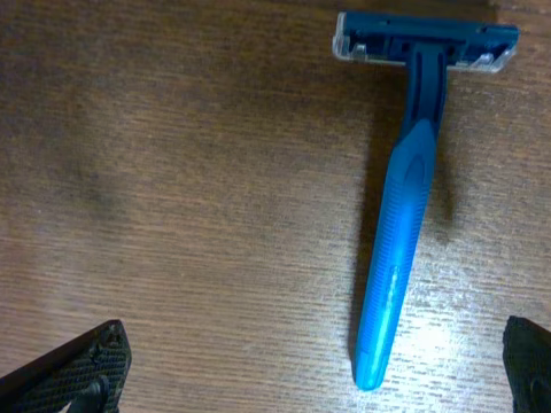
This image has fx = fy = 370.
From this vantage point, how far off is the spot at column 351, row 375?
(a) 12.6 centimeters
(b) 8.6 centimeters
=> (a) 12.6 centimeters
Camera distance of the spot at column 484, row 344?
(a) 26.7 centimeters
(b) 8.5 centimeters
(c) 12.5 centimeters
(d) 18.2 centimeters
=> (c) 12.5 centimeters
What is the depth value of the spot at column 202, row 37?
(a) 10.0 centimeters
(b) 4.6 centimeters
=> (a) 10.0 centimeters
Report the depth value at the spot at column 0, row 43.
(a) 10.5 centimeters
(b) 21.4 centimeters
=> (a) 10.5 centimeters
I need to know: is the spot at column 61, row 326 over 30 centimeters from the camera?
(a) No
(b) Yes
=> (a) No
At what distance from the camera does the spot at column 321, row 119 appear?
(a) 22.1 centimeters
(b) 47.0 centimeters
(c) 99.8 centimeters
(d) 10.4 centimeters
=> (d) 10.4 centimeters
